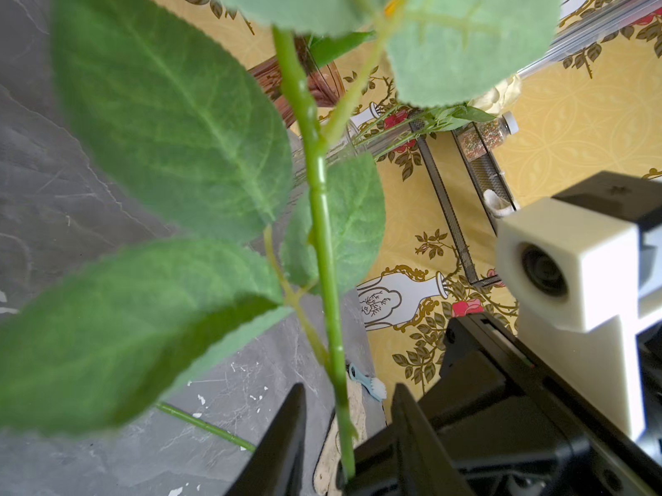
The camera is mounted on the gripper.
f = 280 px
> Which object has the greater depth, pixel (233, 412) or pixel (568, 438)?
Pixel (233, 412).
> Find the depth of pixel (373, 330).
75.6 centimetres from the camera.
> What distance separates pixel (41, 251) from the camera?
Depth: 22.7 centimetres.
> How much depth separates pixel (596, 346) from pixel (191, 431)?
By about 18.0 centimetres.
> Compute the depth of pixel (105, 216) in camera coordinates.
27.4 centimetres or so.
> How far apart, point to point, are pixel (373, 330) and pixel (596, 346)?
That's roughly 68.5 centimetres.
> Say how far pixel (105, 216) is from pixel (191, 431).
20.6 centimetres
